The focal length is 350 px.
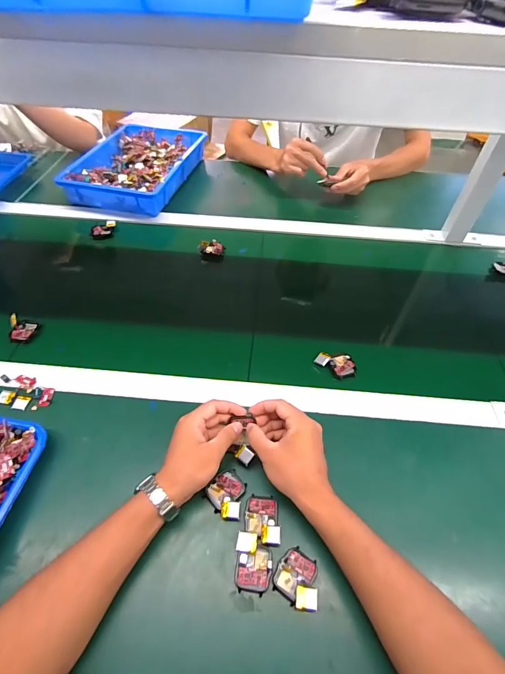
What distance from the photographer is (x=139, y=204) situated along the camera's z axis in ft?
2.504

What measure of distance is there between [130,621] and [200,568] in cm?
7.9

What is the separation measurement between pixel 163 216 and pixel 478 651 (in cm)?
83.2

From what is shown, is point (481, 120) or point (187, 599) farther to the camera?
point (187, 599)

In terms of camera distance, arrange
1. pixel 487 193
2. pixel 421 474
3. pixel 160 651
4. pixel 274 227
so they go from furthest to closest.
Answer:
1. pixel 274 227
2. pixel 487 193
3. pixel 421 474
4. pixel 160 651

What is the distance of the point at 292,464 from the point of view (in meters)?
0.385

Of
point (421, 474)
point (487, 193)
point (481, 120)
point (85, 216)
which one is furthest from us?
point (85, 216)

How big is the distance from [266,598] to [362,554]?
118 millimetres

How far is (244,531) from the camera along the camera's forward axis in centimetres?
39.6

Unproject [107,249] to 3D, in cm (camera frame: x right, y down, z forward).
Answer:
(-54.7, -32.8, 132.6)

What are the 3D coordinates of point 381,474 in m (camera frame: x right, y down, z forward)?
(0.172, 0.184, 0.471)

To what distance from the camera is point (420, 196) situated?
87.9cm

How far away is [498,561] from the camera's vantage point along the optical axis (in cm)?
39.6

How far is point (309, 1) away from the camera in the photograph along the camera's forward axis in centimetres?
20.5

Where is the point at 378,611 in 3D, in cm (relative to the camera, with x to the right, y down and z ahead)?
(11.7, 25.5, 32.7)

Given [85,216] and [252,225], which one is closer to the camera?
[85,216]

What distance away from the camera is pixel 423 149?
91.9 cm

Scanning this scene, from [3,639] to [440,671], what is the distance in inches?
14.37

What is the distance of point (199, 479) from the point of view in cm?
38.8

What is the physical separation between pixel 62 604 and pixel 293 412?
0.931ft

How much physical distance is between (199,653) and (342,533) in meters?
0.180

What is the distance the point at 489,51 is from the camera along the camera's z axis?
243mm

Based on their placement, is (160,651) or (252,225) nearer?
(160,651)
